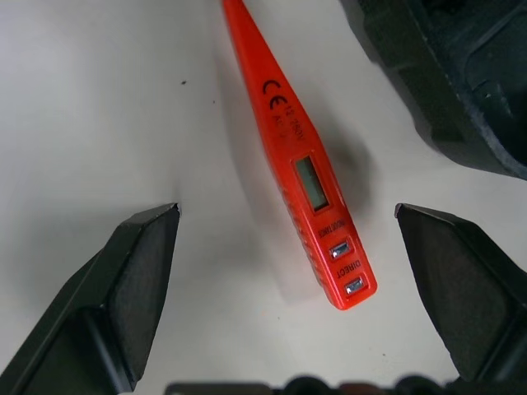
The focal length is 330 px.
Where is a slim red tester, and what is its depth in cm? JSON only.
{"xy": [305, 177], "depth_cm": 9.8}
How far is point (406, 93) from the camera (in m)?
0.112
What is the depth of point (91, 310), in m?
0.058
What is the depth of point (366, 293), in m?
0.107
